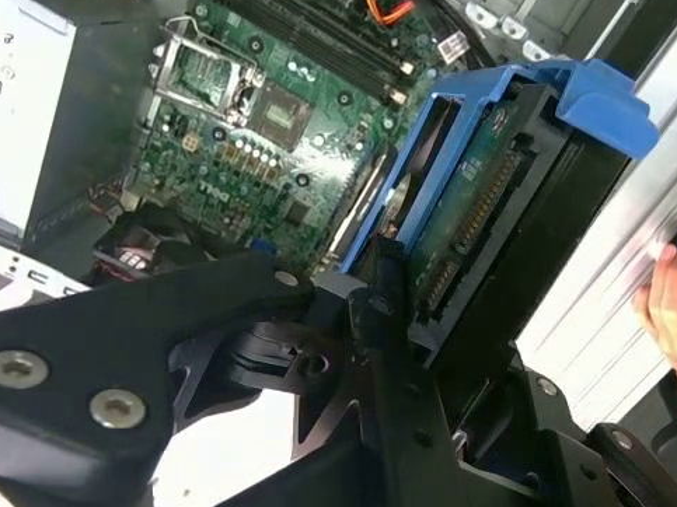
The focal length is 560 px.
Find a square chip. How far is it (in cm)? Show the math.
Location: (279, 118)
Edge pixels: (257, 103), (303, 129)
Size in pixels = √((303 - 257)² + (129 - 103)²) = 53 px
Real size ≈ 4.0 cm
Distance from the camera = focal length · real size / size in pixels = 560 · 4.0 / 53 = 42.3 cm
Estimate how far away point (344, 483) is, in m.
0.077
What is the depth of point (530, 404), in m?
0.116
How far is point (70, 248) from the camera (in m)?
0.376
